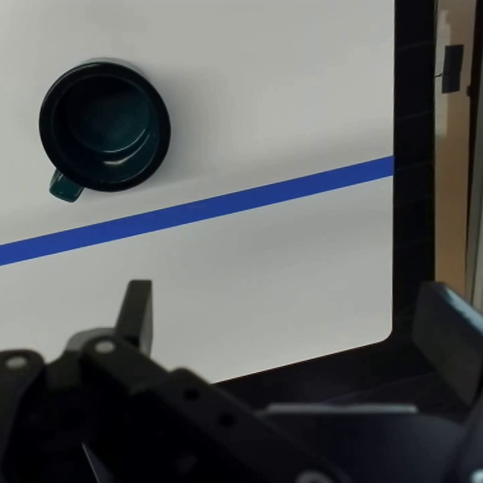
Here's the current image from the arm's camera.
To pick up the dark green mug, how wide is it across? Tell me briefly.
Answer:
Approximately 102 millimetres.
